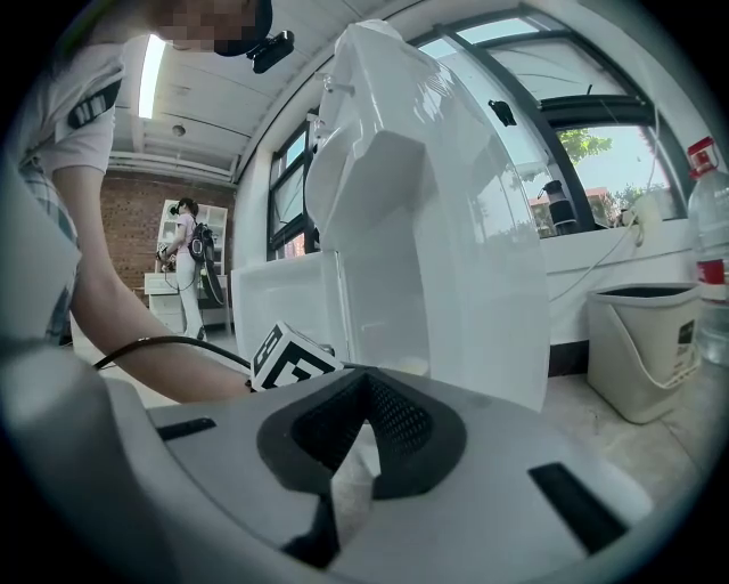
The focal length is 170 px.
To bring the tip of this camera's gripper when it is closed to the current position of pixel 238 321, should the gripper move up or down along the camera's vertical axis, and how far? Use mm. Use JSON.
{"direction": "down", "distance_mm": 41}

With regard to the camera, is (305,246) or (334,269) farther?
(305,246)

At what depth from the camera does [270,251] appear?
2.11m

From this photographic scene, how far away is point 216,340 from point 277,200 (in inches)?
94.62

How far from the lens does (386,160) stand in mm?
126

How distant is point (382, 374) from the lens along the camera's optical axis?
0.10 metres

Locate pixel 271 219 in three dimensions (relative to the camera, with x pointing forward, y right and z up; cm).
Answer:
(209.4, -129.3, 92.4)

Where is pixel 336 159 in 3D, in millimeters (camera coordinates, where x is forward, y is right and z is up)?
(157, -32, 136)

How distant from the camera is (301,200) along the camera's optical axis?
5.333ft

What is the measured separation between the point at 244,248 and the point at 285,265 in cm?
218.0

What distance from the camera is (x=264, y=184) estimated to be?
2.09 m

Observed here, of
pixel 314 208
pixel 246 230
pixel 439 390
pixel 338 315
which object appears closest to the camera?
pixel 439 390

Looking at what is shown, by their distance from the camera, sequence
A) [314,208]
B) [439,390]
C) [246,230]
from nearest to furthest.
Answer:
[439,390] < [314,208] < [246,230]

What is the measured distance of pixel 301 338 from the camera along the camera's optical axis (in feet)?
0.47

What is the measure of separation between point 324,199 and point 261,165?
9.567ft

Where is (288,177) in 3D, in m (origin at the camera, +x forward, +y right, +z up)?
(1.887, -0.997, 1.413)

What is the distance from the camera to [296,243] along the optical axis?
180.7 centimetres

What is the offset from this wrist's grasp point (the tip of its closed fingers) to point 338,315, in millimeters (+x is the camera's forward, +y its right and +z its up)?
(262, -53, -9)

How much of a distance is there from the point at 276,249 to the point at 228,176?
1968 mm

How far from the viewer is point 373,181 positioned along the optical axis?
15.3 cm

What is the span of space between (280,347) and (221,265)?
3.16m

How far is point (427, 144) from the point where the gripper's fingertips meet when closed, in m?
0.18

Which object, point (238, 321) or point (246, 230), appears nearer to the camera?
point (238, 321)

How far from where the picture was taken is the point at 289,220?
5.765 ft

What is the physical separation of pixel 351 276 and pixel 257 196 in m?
2.58

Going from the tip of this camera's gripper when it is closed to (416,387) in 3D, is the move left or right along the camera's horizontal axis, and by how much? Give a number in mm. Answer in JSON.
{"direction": "right", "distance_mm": 33}

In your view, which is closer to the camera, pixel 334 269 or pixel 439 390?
pixel 439 390
